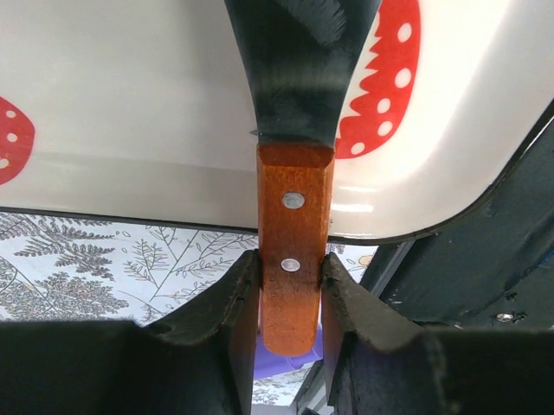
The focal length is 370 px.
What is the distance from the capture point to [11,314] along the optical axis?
0.289 meters

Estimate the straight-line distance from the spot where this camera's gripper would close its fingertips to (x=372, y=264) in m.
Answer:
0.075

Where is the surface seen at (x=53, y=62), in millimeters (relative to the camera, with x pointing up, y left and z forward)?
(44, 68, 116)

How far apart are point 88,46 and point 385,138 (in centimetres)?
9.7

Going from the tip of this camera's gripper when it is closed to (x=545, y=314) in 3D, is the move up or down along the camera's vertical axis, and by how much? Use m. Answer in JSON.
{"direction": "down", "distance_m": 0.049}

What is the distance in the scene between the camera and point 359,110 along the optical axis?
12.0 cm

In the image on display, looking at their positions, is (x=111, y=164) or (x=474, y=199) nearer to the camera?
(x=474, y=199)

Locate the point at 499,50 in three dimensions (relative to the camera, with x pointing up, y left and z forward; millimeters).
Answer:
(44, -63, 101)

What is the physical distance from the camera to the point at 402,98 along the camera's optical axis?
0.379 ft

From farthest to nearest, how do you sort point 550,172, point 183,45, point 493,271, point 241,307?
point 493,271 > point 550,172 > point 183,45 > point 241,307

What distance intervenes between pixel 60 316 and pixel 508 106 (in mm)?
317

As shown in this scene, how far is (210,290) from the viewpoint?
3.91 inches

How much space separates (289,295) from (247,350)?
4.7 cm

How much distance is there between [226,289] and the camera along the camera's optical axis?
100 mm

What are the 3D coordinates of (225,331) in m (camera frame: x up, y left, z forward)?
(-0.023, 0.010, 0.070)

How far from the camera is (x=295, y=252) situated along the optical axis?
12.7cm

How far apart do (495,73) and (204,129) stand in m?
0.094

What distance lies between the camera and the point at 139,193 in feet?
0.497

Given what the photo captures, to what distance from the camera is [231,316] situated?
8.1 cm

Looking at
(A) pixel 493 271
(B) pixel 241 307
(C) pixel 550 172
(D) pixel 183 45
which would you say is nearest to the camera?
(B) pixel 241 307

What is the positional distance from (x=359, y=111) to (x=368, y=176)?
0.031 metres

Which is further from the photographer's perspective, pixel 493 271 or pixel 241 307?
pixel 493 271

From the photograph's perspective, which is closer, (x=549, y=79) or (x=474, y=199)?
(x=549, y=79)

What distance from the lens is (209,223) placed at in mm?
150

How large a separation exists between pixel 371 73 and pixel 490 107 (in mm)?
39

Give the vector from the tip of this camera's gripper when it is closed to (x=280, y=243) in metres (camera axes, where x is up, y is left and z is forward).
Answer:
(0.008, 0.004, -0.024)

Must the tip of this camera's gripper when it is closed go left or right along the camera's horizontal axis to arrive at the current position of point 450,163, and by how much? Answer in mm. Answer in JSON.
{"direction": "right", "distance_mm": 56}
